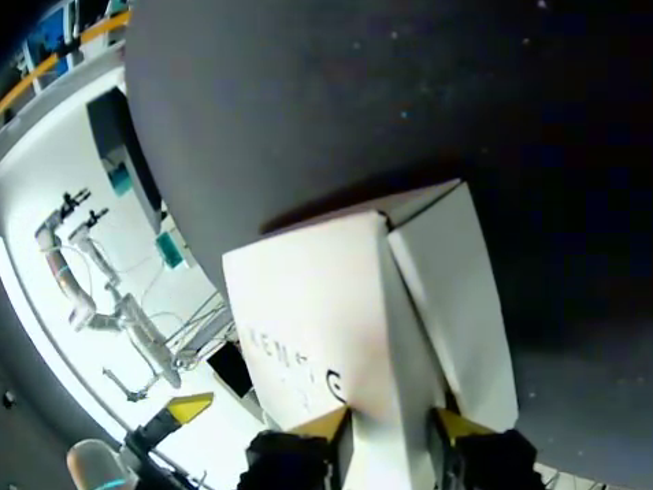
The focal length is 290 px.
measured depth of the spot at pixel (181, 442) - 250 cm
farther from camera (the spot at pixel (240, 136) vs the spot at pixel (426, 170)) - the spot at pixel (240, 136)
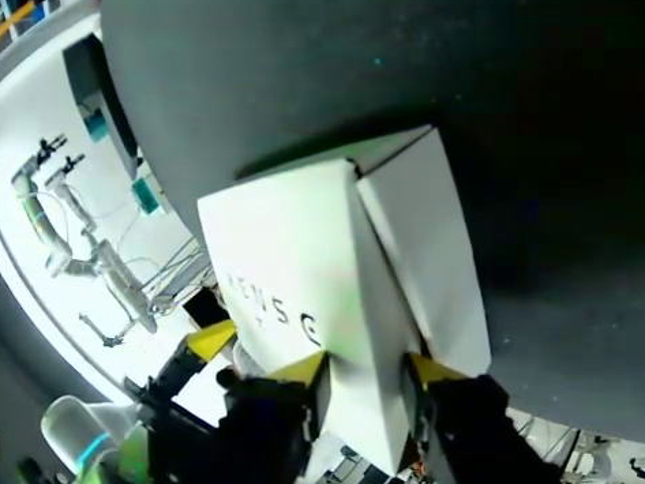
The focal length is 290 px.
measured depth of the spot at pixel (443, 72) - 7 cm
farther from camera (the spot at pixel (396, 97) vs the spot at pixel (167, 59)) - the spot at pixel (167, 59)
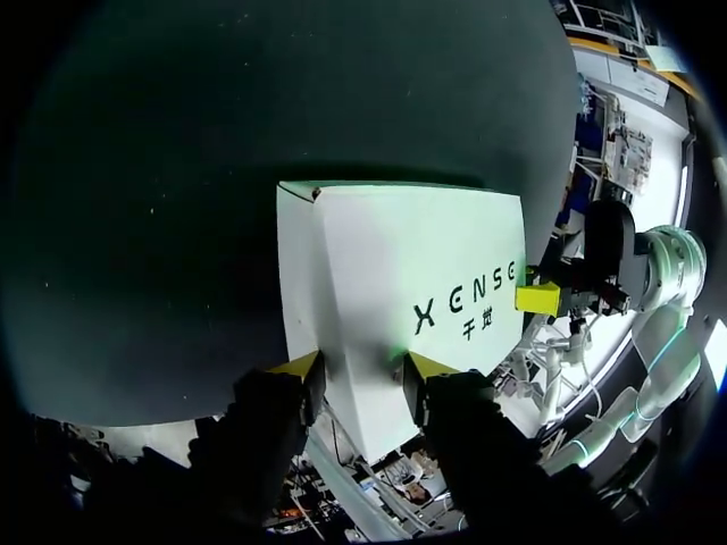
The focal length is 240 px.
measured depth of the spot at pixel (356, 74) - 10 cm
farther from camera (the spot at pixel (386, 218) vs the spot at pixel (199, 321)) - the spot at pixel (199, 321)
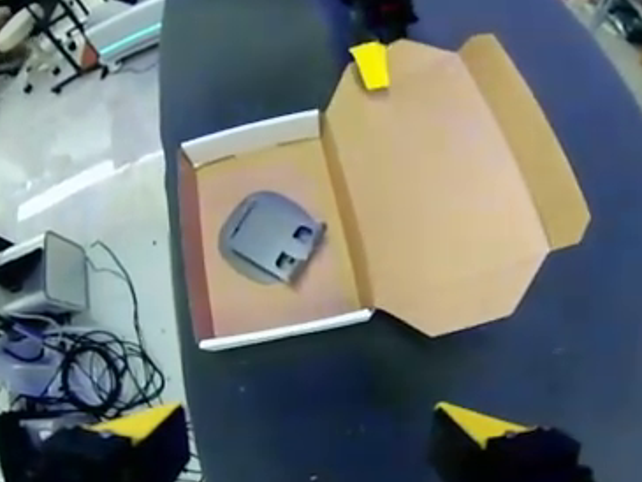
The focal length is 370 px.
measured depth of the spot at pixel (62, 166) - 137 cm
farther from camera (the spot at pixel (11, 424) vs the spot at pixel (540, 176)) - the spot at pixel (11, 424)
